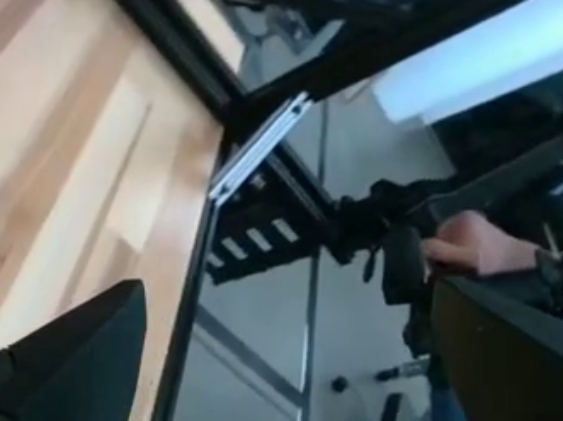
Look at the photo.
point (114,384) z distance from camera:
0.085 meters
dist point (157,16) to point (187,121):
0.116 meters
point (157,16) depth estimate:
0.573 meters
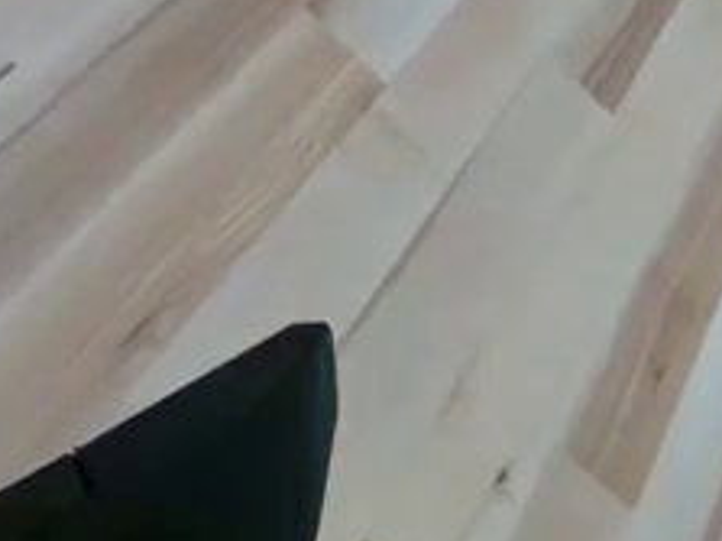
point (587,351) z distance from camera:
0.421 meters
dist point (632,409) to point (584,280):
0.056 meters
point (399,166) depth estimate:
0.404 meters
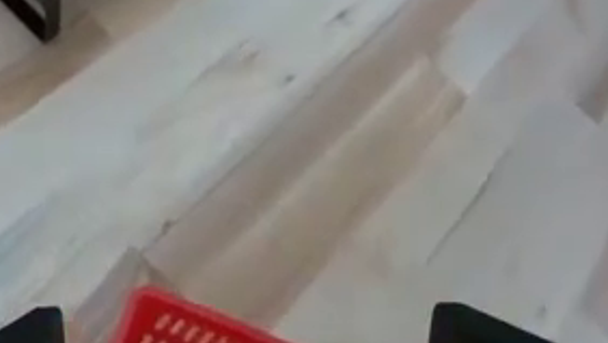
point (542,257) z distance from camera:
0.485 meters
dist point (14,268) to point (80,100):
0.105 meters
point (80,100) depth estimate:
0.376 meters
